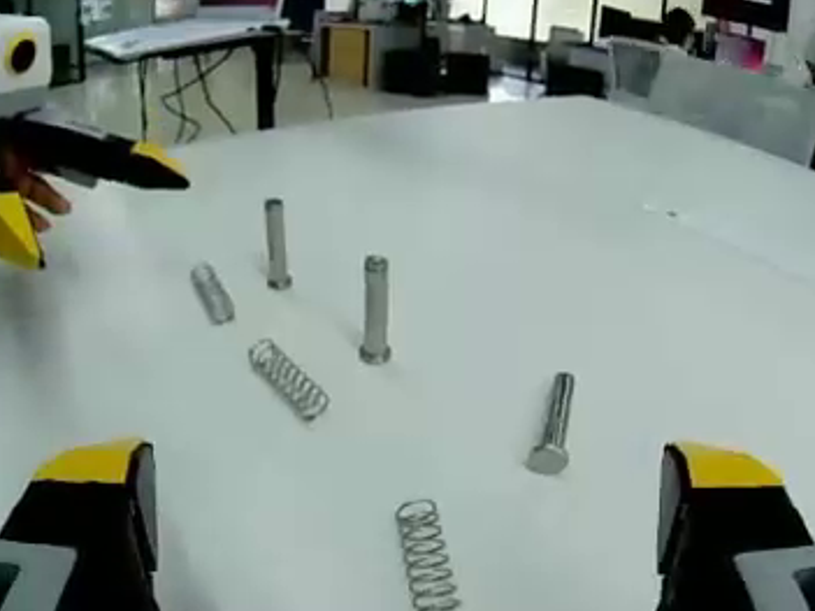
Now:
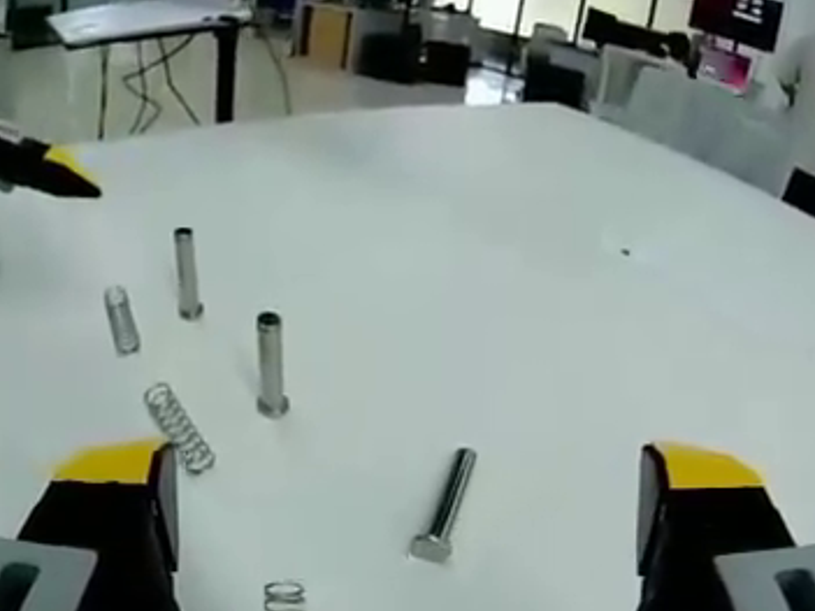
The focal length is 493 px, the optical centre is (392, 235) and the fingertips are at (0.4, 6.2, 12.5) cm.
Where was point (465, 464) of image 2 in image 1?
[566, 386]
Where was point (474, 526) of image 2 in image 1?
[580, 441]
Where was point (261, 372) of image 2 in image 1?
[365, 321]
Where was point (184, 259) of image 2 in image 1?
[274, 231]
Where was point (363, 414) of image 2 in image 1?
[461, 355]
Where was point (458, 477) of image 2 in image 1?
[561, 396]
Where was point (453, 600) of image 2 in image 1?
[570, 509]
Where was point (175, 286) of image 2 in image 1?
[262, 261]
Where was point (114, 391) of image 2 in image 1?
[214, 355]
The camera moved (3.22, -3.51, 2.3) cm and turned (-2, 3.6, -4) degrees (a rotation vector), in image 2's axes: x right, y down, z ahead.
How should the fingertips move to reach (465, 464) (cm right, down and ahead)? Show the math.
In image 1: (566, 386)
Lens distortion: too large to triangulate
Estimated depth ~ 21.4 cm
Right of the camera ~ 3.5 cm
Down from the camera ~ 10.9 cm
From the fingertips = (right, down, depth) - fingertips = (3.5, 10.9, 21.4) - (0.4, 6.2, 12.5) = (3.1, 4.7, 8.9) cm
Between the fingers? no
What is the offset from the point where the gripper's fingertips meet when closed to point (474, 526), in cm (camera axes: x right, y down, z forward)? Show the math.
In image 1: (580, 441)
Lens distortion: too large to triangulate
Estimated depth ~ 19.0 cm
Right of the camera ~ 3.7 cm
Down from the camera ~ 13.0 cm
From the fingertips = (right, down, depth) - fingertips = (3.7, 13.0, 19.0) - (0.4, 6.2, 12.5) = (3.3, 6.8, 6.5) cm
Between the fingers? no
